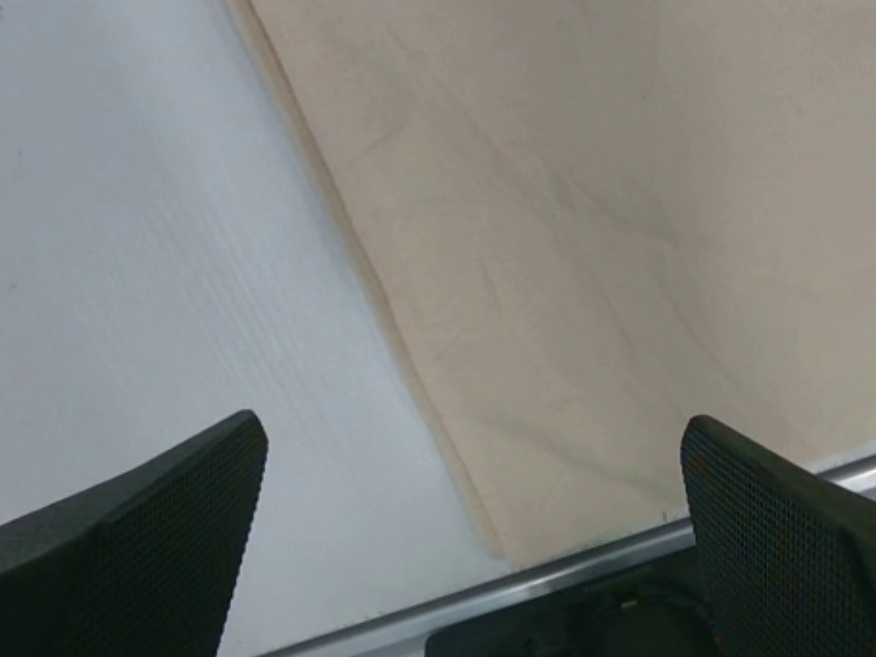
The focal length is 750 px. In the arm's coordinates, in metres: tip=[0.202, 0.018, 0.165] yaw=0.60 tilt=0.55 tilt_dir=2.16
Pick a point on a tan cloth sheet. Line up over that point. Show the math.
Tan cloth sheet: at (677, 143)
Where the gripper would land: (471, 265)
Gap right in the image ≈ 0.078 m
Gap up in the image ≈ 0.048 m
Image right, in the arm's axes = (cos(yaw), sin(yaw)) = (cos(0.60), sin(0.60)) = (0.825, 0.565)
Image up, in the arm's axes = (-sin(yaw), cos(yaw)) = (-0.565, 0.825)
Move = gap right × image right + gap up × image up = 0.078 × (0.825, 0.565) + 0.048 × (-0.565, 0.825) = (0.037, 0.084) m
New position = tip + move = (0.202, 0.018) + (0.037, 0.084) = (0.239, 0.102) m
Distance to move = √(0.037² + 0.084²) = 0.092 m
Lined up before moving (within 0.02 m)? 0.092 ≥ 0.02, so no
